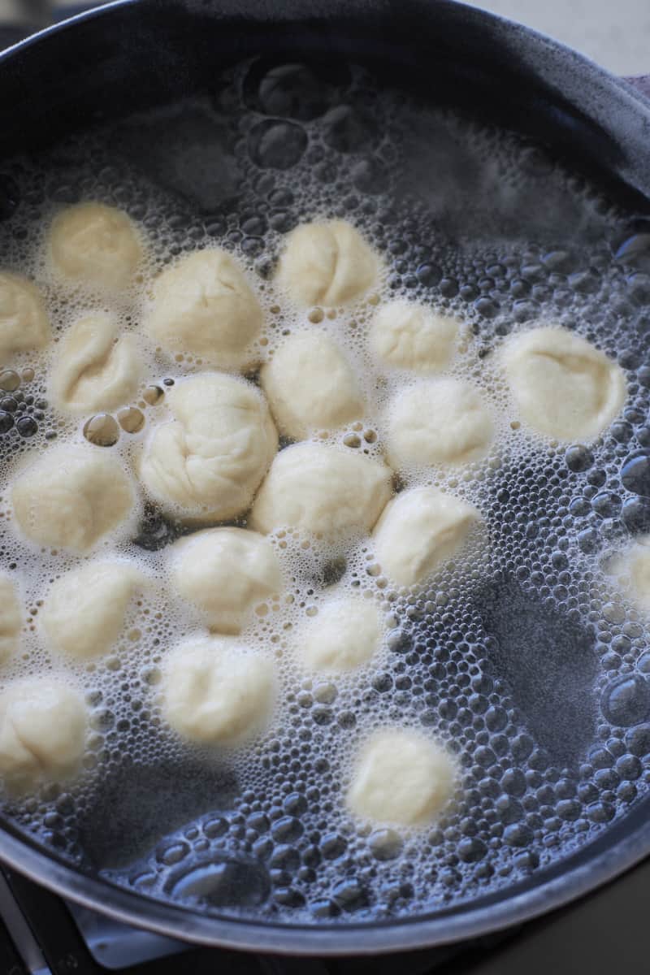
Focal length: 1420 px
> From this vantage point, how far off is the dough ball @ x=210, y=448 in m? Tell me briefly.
Close to 0.408 meters.
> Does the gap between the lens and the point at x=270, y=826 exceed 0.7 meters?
no
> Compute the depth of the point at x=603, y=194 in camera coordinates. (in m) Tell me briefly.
Maybe 0.451 meters.
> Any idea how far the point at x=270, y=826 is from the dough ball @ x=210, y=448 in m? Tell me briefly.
approx 0.107 meters
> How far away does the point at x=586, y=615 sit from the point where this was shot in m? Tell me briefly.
I'd estimate 0.410 meters.
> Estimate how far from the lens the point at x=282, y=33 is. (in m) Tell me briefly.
It's 0.435 meters away.
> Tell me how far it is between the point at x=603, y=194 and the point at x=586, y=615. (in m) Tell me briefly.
Roughly 0.137 meters in a straight line.
